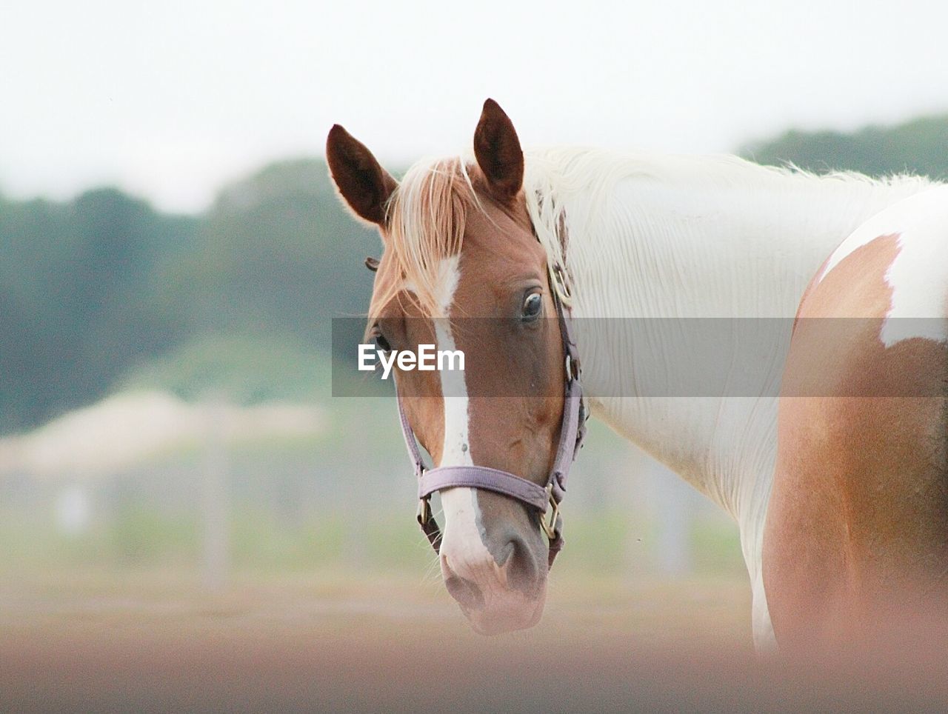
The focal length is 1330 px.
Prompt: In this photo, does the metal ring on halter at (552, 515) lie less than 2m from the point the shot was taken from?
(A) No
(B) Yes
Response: (B)

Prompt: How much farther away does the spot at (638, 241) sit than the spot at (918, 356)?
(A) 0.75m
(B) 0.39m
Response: (B)

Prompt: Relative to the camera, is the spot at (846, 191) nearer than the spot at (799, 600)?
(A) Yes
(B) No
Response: (B)

